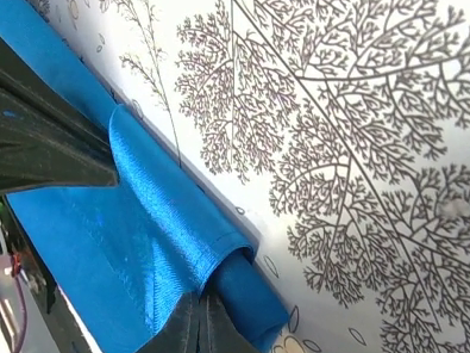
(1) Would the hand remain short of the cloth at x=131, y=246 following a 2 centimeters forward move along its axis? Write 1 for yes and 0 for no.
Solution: 1
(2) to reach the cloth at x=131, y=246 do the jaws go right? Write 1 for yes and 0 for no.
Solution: 0
